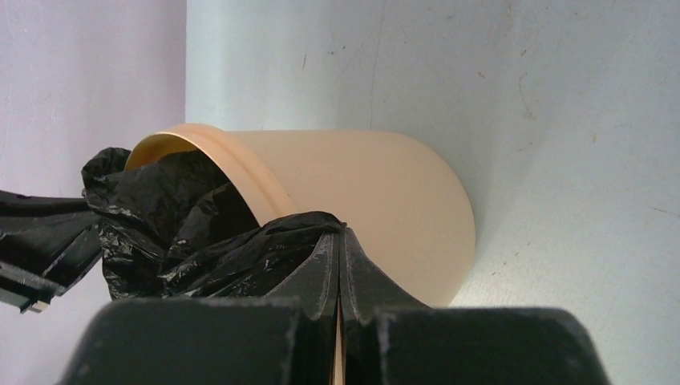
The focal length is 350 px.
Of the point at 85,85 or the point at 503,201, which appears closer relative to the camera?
the point at 503,201

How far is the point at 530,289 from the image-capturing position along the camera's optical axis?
32.0 cm

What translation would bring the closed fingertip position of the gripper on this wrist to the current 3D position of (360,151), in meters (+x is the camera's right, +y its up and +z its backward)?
(0.014, 0.047, -0.105)

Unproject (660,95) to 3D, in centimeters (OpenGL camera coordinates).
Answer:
(22.2, 6.8, -24.0)

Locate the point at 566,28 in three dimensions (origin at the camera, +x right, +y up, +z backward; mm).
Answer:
(174, 128, -267)

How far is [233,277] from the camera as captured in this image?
15.2 centimetres

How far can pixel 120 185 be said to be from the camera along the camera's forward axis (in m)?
0.20

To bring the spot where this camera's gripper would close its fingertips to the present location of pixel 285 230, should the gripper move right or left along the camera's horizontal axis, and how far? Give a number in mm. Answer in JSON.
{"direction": "left", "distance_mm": 24}

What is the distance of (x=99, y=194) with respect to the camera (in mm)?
200

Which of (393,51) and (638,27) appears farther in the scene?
(393,51)

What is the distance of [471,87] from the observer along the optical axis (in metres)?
0.32

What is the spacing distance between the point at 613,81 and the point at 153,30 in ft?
2.31

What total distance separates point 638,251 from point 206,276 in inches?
12.12

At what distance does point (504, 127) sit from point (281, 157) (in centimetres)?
21.5

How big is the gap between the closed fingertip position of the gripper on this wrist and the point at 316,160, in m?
0.08

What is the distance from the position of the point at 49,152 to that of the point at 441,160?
652 mm

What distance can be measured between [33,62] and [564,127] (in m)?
0.72

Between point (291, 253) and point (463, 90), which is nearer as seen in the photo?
point (291, 253)

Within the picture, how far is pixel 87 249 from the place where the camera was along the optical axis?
11.27 inches

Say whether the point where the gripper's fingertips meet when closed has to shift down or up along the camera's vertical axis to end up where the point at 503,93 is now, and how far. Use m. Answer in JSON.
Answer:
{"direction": "up", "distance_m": 0.105}

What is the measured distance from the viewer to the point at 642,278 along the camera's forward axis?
0.26 meters

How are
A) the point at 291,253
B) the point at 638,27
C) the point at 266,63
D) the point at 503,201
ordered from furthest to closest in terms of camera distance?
the point at 266,63 > the point at 503,201 > the point at 638,27 > the point at 291,253

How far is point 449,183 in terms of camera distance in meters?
0.33

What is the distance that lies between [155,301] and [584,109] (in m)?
0.32

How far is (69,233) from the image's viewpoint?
276 millimetres

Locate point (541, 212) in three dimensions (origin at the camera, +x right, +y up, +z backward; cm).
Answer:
(17.4, -1.7, -30.1)

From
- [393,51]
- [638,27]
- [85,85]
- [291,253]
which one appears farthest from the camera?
[85,85]
